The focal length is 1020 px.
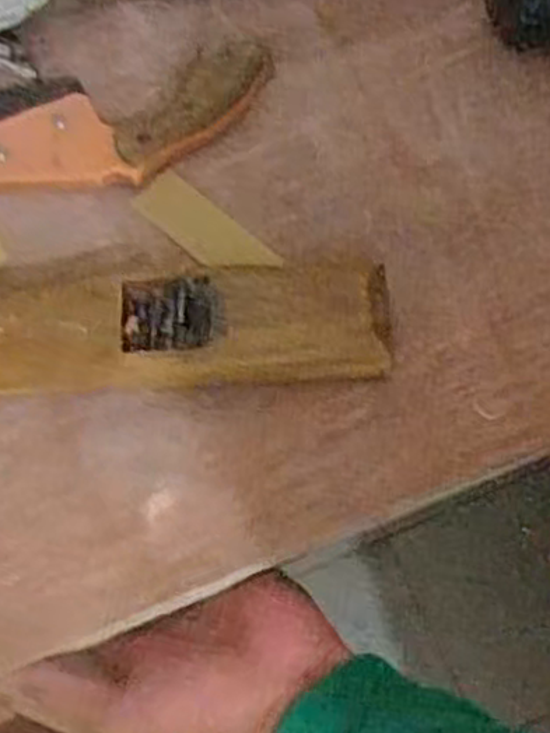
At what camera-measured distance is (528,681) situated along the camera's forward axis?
133.0cm

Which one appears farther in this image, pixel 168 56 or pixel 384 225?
pixel 168 56

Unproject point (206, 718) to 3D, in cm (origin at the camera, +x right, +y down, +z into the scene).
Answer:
(-3.0, 15.6, 44.6)

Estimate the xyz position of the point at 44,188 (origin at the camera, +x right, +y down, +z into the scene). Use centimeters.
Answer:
(-12.4, -9.5, 56.2)

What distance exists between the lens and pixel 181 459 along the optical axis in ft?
1.633

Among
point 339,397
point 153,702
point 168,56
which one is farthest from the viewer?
point 168,56

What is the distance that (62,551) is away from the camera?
482 millimetres

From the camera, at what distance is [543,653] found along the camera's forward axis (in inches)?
51.70

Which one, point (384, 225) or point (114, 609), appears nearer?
point (114, 609)

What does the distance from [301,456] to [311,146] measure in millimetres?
182

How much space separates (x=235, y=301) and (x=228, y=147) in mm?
109

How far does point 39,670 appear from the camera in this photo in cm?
47.2

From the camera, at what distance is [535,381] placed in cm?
50.5

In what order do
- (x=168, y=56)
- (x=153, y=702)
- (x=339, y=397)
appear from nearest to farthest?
(x=153, y=702)
(x=339, y=397)
(x=168, y=56)

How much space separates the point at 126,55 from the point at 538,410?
12.33 inches

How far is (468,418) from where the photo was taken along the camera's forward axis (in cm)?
49.9

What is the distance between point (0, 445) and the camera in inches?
19.99

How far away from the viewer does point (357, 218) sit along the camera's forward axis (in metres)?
0.551

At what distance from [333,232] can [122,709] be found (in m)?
0.264

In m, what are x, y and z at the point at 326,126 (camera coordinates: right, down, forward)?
(0.029, -0.133, 0.579)

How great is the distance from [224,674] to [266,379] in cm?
14.2

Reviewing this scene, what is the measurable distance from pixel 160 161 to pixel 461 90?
17.0cm
